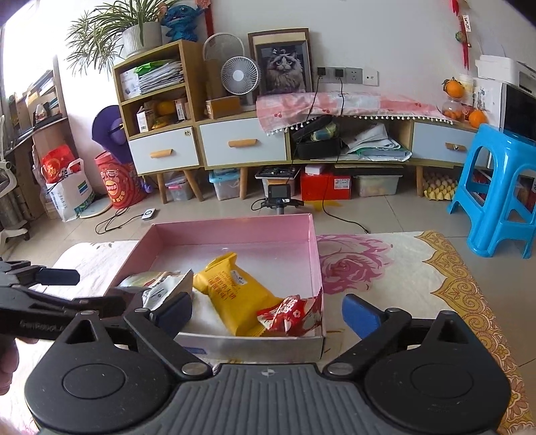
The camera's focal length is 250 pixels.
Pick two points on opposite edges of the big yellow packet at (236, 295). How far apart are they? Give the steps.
Physical size ≈ 5.6 cm
Edge pixels: (218, 314), (254, 278)
Size in the image = √((254 - 218)² + (314 - 278)²) = 51 px
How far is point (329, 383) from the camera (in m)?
0.051
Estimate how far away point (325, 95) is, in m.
0.912
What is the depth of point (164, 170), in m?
1.115
